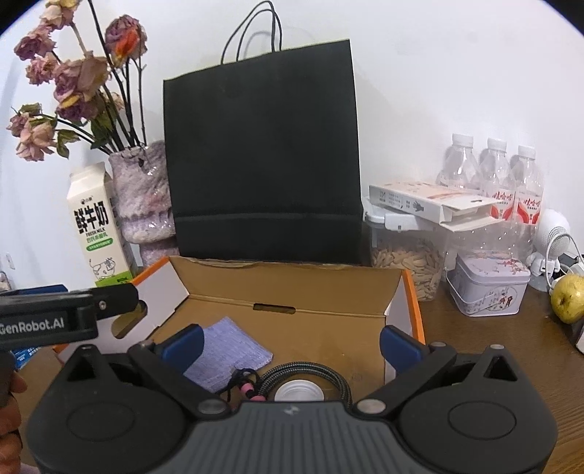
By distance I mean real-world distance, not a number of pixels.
dist point <195, 330> to point <183, 95>? Tell me briefly.
Estimated: 31.0 cm.
From the camera, how far is point <364, 168>? Tell me briefly.
Estimated at 38.1 cm.
which is nearer, point <451, 158> or point <183, 95>
Answer in a sentence.
The closer one is point <183, 95>.
Can you tell if point <377, 97> is more than 20 cm away from the camera? Reply YES or NO.
YES
Can you estimate how far point <134, 199> is from point <377, 97>? Tell me briefly.
Best guess: 38.2 cm.
Point <195, 330> is how far from the camera? Tell me briefly.
11.6 cm, roughly.
How far off is point <367, 262> from whoever took this picture? Tell me briefly.
About 32.7 cm from the camera.
